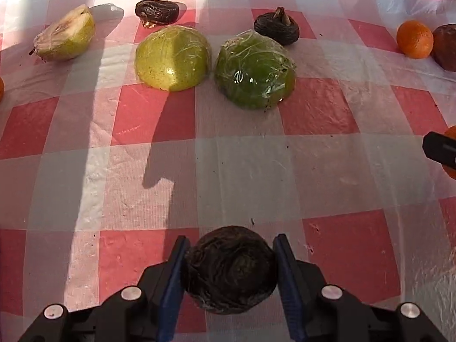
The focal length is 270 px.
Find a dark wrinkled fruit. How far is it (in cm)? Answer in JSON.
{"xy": [229, 275], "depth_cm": 9.4}
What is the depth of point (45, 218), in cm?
13.6
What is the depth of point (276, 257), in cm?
10.4
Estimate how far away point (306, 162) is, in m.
0.16
